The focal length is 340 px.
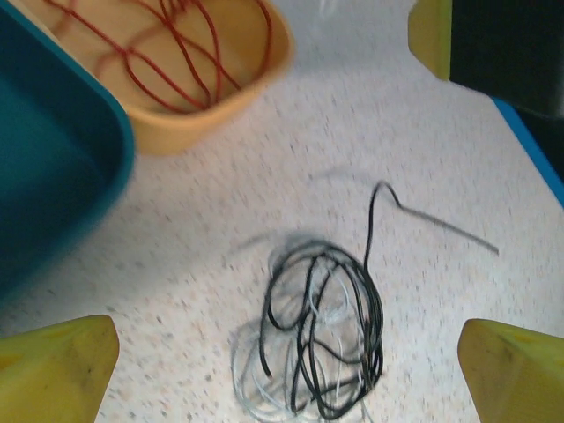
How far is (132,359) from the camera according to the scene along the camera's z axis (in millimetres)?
202

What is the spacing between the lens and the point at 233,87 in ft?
0.982

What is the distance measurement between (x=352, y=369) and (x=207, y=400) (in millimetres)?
111

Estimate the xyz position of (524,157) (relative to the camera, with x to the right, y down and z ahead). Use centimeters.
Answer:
(35.9, -7.9, 50.1)

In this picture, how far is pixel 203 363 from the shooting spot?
218mm

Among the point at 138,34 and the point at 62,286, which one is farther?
the point at 138,34

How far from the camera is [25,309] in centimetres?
18.8

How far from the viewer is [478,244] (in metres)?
0.382

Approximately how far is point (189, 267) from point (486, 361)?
0.626 feet

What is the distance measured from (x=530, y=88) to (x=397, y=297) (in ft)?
0.775

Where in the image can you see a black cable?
(326, 327)

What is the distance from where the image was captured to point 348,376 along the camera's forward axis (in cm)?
25.7

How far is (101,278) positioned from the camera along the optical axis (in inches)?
8.26

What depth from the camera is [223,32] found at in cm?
30.9

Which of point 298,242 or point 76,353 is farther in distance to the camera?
point 298,242

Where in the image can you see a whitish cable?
(256, 380)

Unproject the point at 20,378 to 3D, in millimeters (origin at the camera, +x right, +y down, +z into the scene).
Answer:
(-48, 31, 62)

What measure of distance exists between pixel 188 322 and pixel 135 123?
12.7 centimetres
